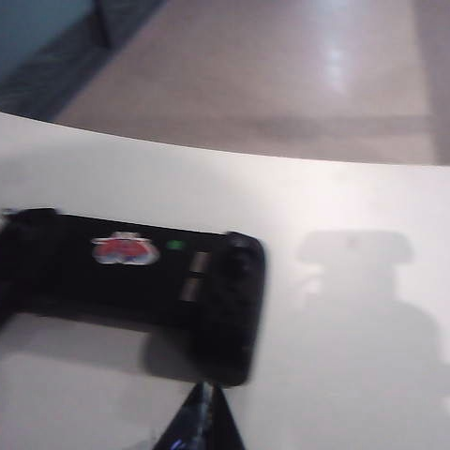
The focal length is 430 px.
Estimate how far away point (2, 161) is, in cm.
45.7
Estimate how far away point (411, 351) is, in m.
0.297
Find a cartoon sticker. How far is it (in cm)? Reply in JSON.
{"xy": [124, 247], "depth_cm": 33.3}
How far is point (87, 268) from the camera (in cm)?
31.9
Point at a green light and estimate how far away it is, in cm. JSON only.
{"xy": [173, 244], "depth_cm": 33.5}
